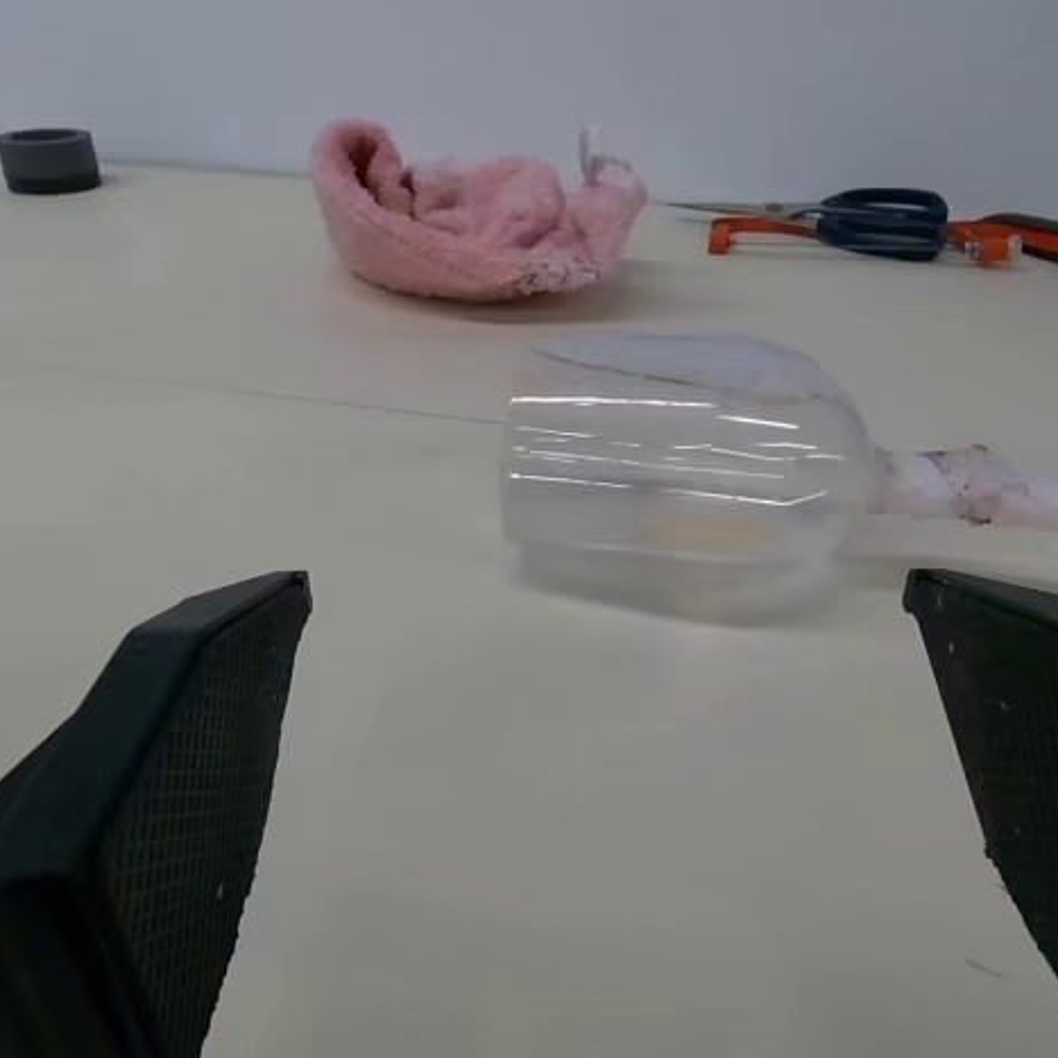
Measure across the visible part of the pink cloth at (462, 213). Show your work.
Real span ≈ 15.5 cm
Endpoints: (323, 205), (633, 223)
Span in pixels = √((633 - 323)² + (223 - 205)²) = 311 px
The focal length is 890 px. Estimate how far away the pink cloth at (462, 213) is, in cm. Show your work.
Depth = focal length × real span / span in pixels = 890 × 15.5 / 311 = 44.4 cm
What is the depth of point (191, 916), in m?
0.068
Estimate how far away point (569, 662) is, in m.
0.222
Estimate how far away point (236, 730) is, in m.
0.079
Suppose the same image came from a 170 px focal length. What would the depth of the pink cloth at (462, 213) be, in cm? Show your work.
Depth = focal length × real span / span in pixels = 170 × 15.5 / 311 = 8.5 cm
